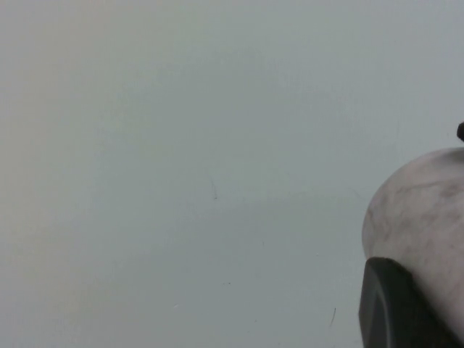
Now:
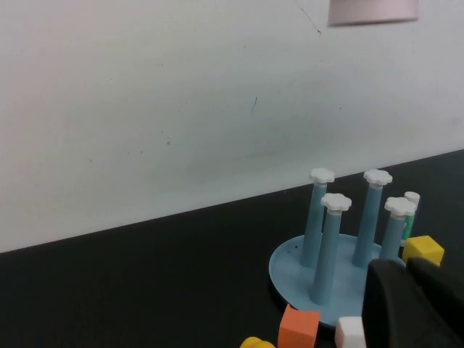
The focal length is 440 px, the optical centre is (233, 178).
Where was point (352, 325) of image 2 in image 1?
out of view
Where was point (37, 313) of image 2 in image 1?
out of view
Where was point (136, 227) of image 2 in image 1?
out of view
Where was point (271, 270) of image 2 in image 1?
out of view
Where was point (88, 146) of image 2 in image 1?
out of view
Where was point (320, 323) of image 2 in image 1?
out of view
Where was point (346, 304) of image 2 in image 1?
out of view
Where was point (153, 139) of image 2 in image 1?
out of view
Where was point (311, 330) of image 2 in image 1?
out of view
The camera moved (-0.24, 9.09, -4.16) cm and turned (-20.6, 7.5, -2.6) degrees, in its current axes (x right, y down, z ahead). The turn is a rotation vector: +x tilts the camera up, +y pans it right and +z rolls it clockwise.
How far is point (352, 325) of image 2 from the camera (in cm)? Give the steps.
Match in image 1: out of view, so can't triangulate
Estimated depth: about 41.6 cm
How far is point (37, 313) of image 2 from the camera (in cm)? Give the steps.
Match in image 1: out of view, so can't triangulate
Estimated depth: about 46.4 cm
